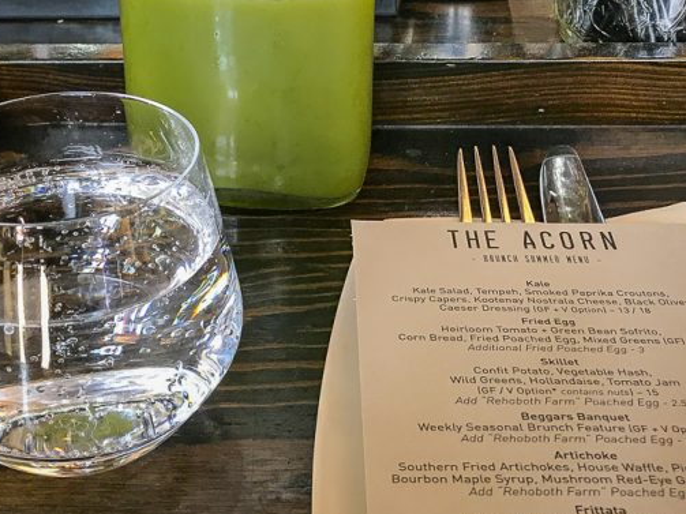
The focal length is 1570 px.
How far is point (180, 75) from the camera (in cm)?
61.6
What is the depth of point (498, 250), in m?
0.559
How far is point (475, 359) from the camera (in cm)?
51.4
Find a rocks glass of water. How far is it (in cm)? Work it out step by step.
Position in the image: (66, 281)
Opposite edges: (56, 473), (71, 94)
Apparent size = sqrt((71 - 56)**2 + (473 - 94)**2) = 379 px
Actual size ~ 11.9 cm
Depth = focal length * actual size / apparent size = 1570 * 11.9 / 379 = 49.3 cm
